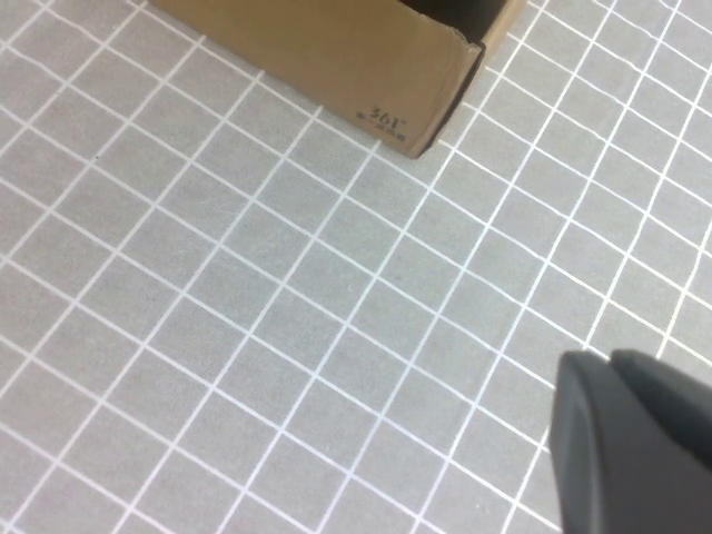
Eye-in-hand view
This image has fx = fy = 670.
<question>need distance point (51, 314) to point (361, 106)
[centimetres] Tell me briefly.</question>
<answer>Roughly 23.5 cm.</answer>
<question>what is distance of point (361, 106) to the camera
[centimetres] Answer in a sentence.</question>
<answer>The depth is 45.1 cm.</answer>
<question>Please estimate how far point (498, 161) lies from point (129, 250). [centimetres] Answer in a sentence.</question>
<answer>It comes to 26.5 cm.</answer>
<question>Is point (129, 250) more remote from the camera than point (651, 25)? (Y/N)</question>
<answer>N</answer>
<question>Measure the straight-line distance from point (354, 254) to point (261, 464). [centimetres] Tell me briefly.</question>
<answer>Close to 14.6 cm.</answer>
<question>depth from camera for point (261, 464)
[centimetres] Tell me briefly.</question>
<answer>About 38.9 cm.</answer>
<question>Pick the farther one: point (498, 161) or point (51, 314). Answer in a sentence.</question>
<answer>Point (498, 161) is further.</answer>
